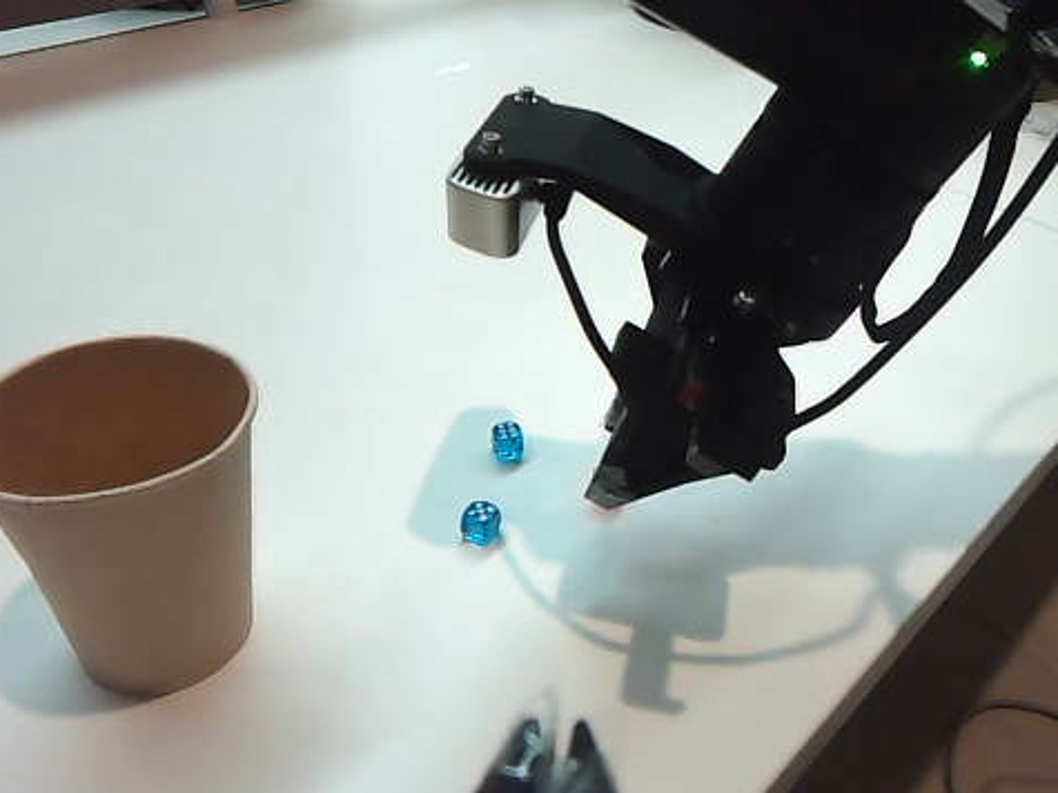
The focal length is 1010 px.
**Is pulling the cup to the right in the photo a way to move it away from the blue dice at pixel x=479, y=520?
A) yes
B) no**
B) no

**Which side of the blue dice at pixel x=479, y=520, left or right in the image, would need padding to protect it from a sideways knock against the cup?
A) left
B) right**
A) left

